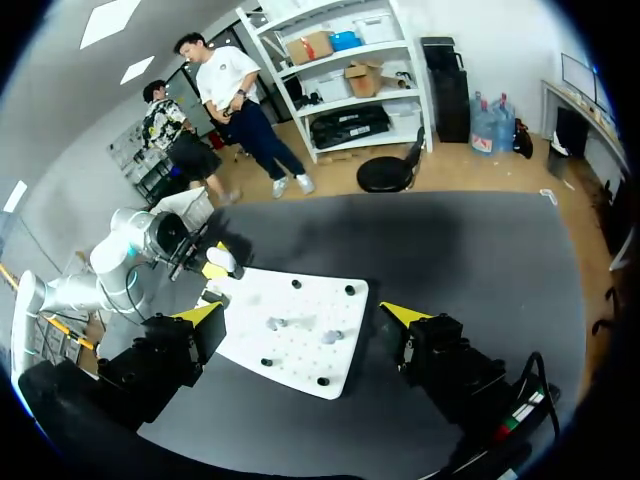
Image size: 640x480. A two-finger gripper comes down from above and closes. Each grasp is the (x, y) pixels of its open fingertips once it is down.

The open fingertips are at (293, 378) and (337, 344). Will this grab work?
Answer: No

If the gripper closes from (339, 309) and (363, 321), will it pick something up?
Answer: No

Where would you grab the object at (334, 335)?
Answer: [[321, 331], [345, 343]]

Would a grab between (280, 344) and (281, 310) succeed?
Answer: Yes

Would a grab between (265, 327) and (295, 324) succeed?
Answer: Yes

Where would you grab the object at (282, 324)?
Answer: [[262, 329], [298, 323]]

